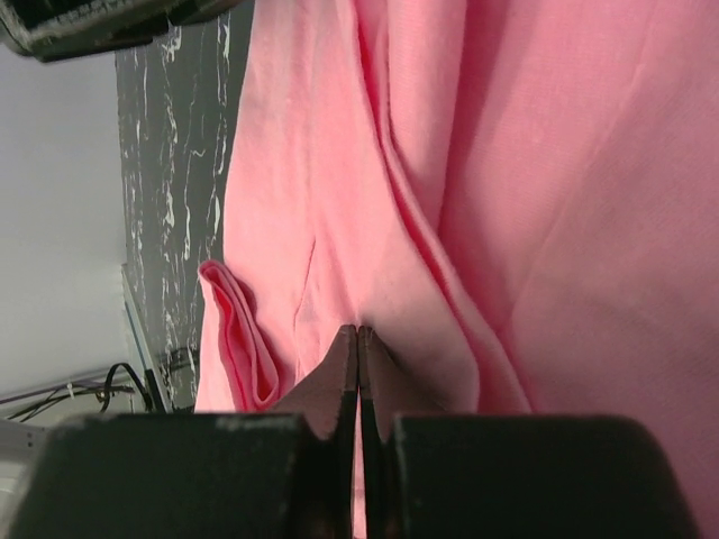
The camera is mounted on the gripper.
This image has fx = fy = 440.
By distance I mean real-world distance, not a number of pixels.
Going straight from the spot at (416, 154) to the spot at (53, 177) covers 659mm.
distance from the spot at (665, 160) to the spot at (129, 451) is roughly 84mm
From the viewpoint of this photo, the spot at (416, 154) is 105mm away.
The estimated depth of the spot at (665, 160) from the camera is 72mm.
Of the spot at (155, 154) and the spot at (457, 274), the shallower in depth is the spot at (457, 274).
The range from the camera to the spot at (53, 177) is 591mm.
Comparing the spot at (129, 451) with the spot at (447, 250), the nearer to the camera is the spot at (129, 451).
